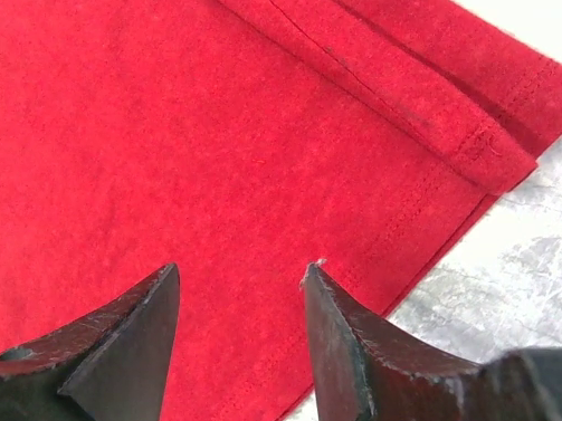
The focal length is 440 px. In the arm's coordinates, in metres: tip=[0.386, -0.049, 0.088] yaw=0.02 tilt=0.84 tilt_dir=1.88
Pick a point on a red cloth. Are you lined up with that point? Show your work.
Red cloth: at (240, 117)
Going straight down, the gripper lands at: (291, 246)
Offset right in the image ≈ -0.026 m
Offset up in the image ≈ 0.065 m
Image right, in the arm's axes = (cos(yaw), sin(yaw)) = (cos(0.02), sin(0.02)) = (1.000, 0.020)
Image up, in the arm's axes = (-sin(yaw), cos(yaw)) = (-0.020, 1.000)
Move = offset right · image right + offset up · image up = -0.026 · (1.000, 0.020) + 0.065 · (-0.020, 1.000) = (-0.027, 0.064) m
New position = tip + move = (0.386, -0.049) + (-0.027, 0.064) = (0.359, 0.015) m
Distance to move = √((-0.027)² + 0.064²) = 0.069 m
Lined up (within 0.02 m)? 0.069 ≥ 0.02, so no
